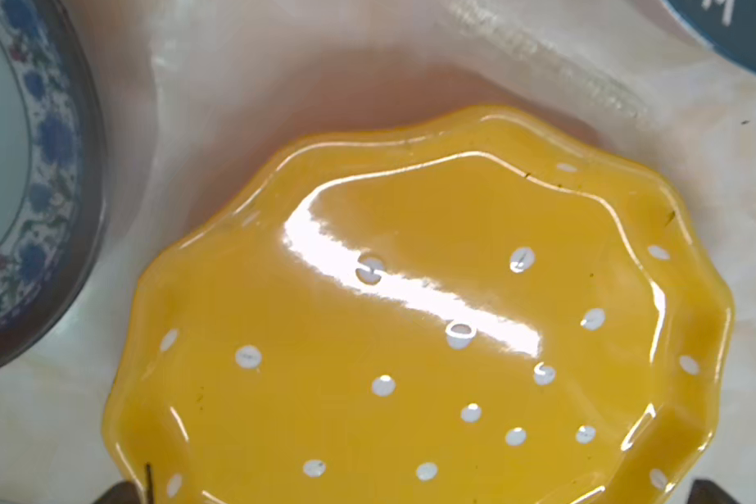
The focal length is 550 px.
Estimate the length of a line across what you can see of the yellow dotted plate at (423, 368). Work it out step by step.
True size ≈ 19.4 cm
Edges: (102, 431), (734, 317)
Apparent size = √((734 − 102)² + (431 − 317)²) = 642 px
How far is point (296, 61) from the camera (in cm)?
14.8
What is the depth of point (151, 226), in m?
0.16
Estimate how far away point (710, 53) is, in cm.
16.5
